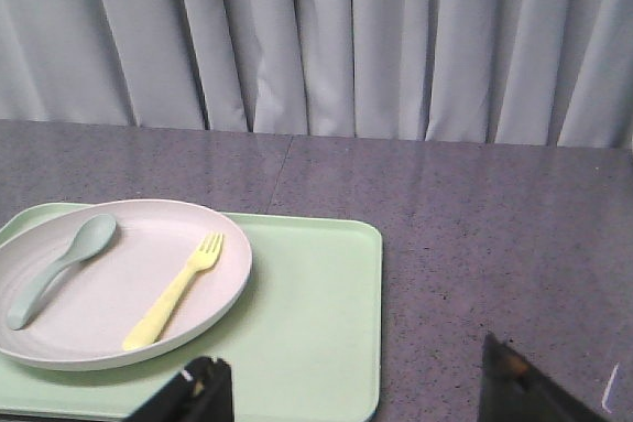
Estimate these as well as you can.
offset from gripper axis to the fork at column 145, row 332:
6.3 inches left, 5.7 inches down
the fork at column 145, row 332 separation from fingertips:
13.8 inches
